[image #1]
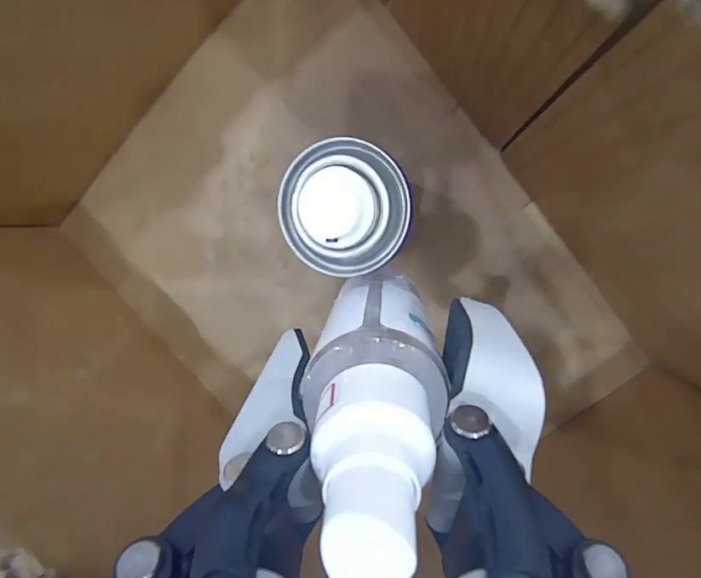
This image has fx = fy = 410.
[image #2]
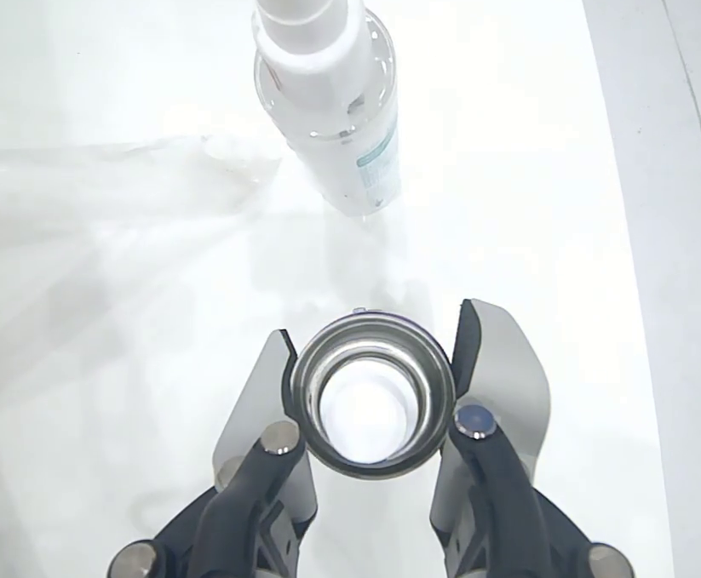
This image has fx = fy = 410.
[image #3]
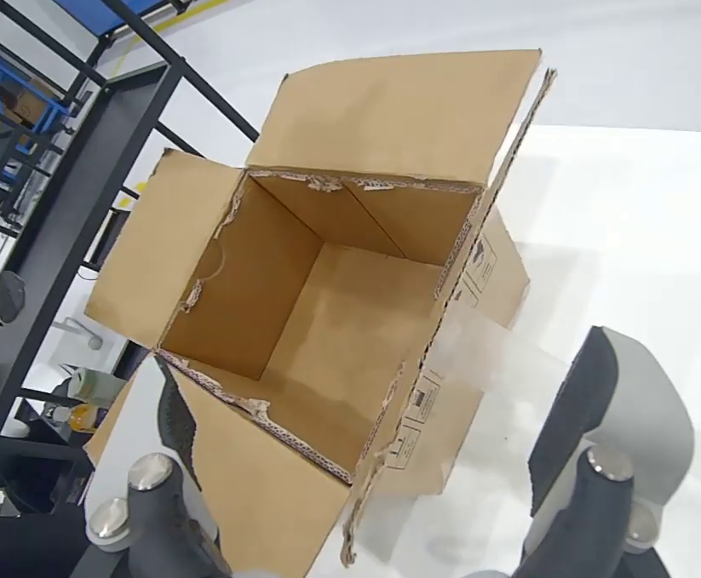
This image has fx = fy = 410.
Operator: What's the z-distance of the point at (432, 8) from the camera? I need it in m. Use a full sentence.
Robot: By my estimate, the point at (432, 8) is 1.712 m from the camera.
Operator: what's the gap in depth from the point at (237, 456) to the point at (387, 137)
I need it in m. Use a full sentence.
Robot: The depth of the point at (387, 137) minus the depth of the point at (237, 456) comes out to 0.049 m.
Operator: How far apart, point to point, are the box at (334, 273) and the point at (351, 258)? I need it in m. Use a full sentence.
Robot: The direct distance between the box at (334, 273) and the point at (351, 258) works out to 0.031 m.
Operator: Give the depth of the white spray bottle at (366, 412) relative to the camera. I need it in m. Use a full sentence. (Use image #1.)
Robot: The white spray bottle at (366, 412) lies at roughly 0.078 m from the camera.
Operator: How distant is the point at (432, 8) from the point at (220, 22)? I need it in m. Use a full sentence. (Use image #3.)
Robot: A string stretched from the point at (220, 22) to the point at (432, 8) would measure 1.727 m.
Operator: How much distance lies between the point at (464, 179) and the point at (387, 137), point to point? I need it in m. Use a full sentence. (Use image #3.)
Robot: From the point at (464, 179) to the point at (387, 137) it is 0.097 m.
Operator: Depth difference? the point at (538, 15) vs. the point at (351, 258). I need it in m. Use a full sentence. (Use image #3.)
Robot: The point at (538, 15) sits deeper in the scene than the point at (351, 258), by 0.835 m.
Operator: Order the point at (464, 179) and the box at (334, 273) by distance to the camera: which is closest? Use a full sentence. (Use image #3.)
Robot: Of the point at (464, 179) and the box at (334, 273), nearest the camera position is the point at (464, 179).
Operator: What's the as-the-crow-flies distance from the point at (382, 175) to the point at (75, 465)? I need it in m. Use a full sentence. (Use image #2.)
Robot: The segment joining the point at (382, 175) and the point at (75, 465) has a length of 0.226 m.
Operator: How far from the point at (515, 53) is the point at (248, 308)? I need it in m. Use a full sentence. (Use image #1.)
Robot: A string stretched from the point at (248, 308) to the point at (515, 53) would measure 0.193 m.
